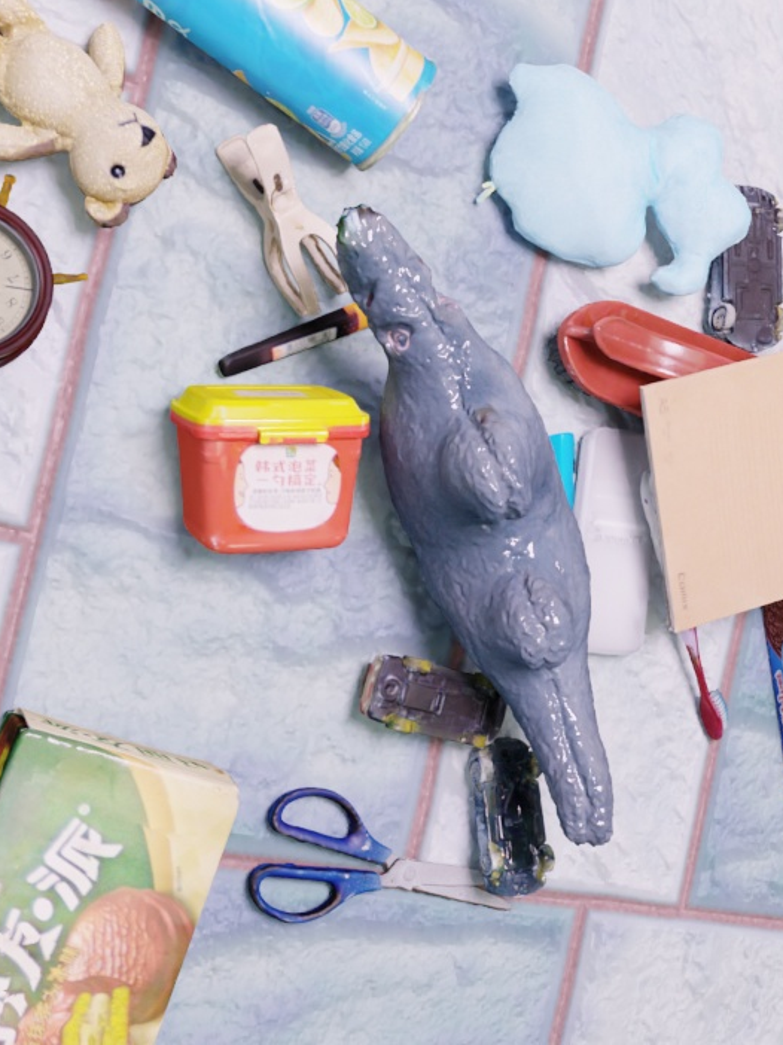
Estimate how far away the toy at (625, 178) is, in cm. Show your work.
Edges: (496, 135), (744, 235)
Physical span across the view ≈ 15.6 cm
Span in pixels = sqrt((744 - 496)^2 + (235 - 135)^2) = 267 px
Focal length ≈ 1370 px
Distance from the camera = focal length * physical span / span in pixels = 1370 * 15.6 / 267 = 80.0 cm
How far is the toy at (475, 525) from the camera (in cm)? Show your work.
Edges: (374, 209), (589, 846)
Physical span across the view ≈ 35.4 cm
Span in pixels = sqrt((589 - 374)^2 + (846 - 209)^2) = 672 px
Distance from the camera = focal length * physical span / span in pixels = 1370 * 35.4 / 672 = 72.2 cm
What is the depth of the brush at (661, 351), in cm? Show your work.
Edges: (557, 335), (754, 356)
Physical span across the view ≈ 11.7 cm
Span in pixels = sqrt((754 - 557)^2 + (356 - 335)^2) = 198 px
Distance from the camera = focal length * physical span / span in pixels = 1370 * 11.7 / 198 = 81.0 cm
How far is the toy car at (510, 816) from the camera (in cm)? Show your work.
Edges: (495, 737), (523, 896)
Physical span across the view ≈ 9.3 cm
Span in pixels = sqrt((523 - 495)^2 + (896 - 737)^2) = 161 px
Distance from the camera = focal length * physical span / span in pixels = 1370 * 9.3 / 161 = 79.1 cm
